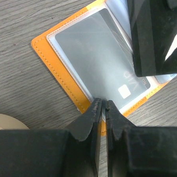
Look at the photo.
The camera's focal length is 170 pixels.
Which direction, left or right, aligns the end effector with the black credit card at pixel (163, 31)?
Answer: right
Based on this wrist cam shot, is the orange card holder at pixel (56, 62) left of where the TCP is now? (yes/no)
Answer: yes
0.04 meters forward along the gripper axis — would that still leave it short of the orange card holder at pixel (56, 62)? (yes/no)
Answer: no
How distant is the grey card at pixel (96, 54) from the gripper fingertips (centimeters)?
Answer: about 4.3 centimeters
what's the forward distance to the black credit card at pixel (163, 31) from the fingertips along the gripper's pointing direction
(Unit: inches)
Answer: about 1.7 inches
